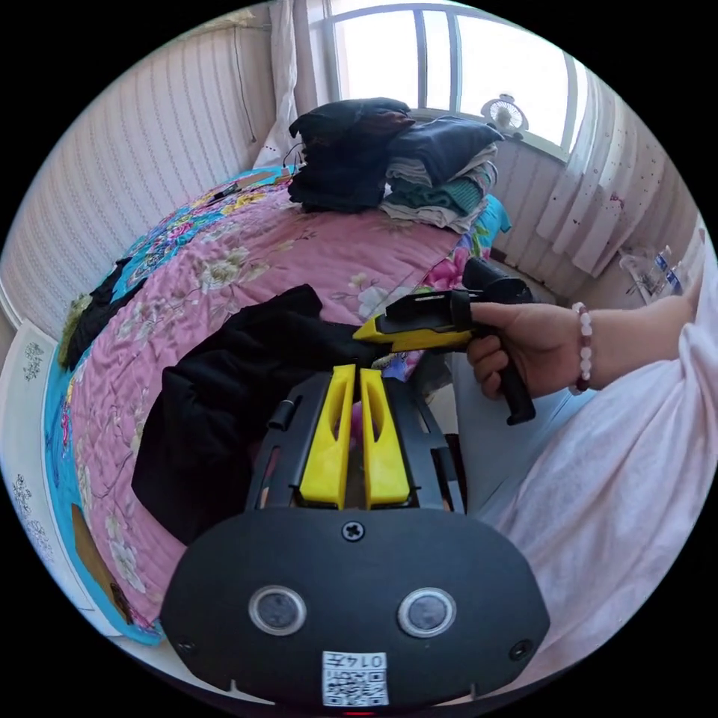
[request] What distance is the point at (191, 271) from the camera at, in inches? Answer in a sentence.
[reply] The point at (191, 271) sits about 19.1in away.
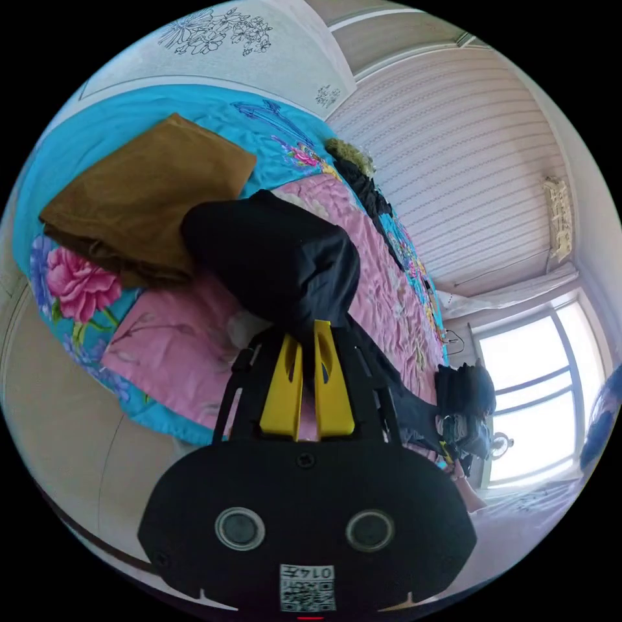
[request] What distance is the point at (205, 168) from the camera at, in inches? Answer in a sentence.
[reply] The point at (205, 168) sits about 7.7in away.
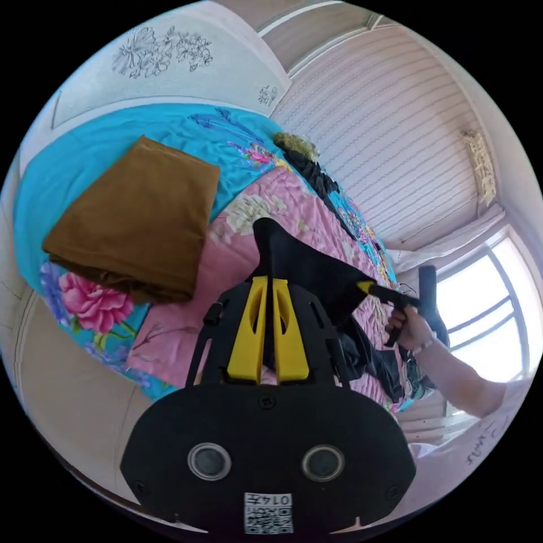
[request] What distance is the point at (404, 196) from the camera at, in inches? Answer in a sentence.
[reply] The point at (404, 196) sits about 61.5in away.
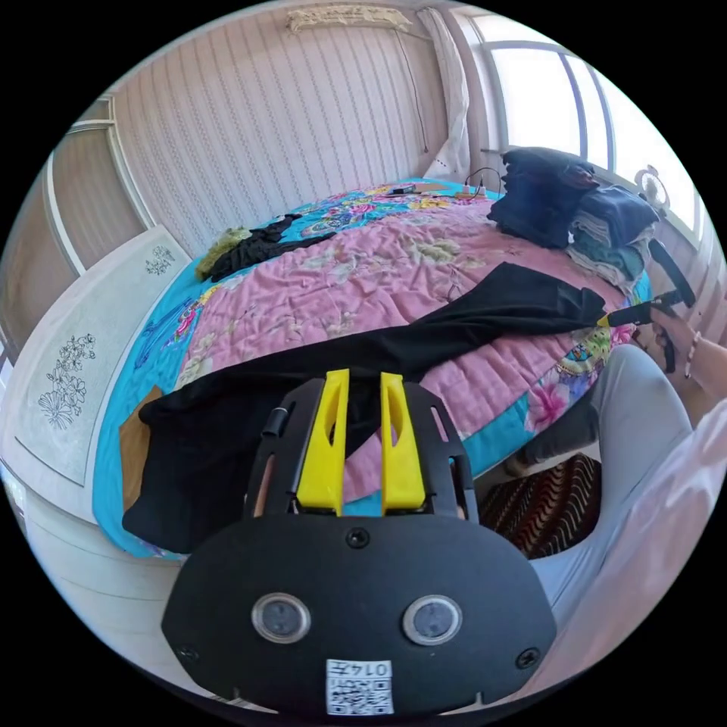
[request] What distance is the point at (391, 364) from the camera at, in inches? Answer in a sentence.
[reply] The point at (391, 364) sits about 12.8in away.
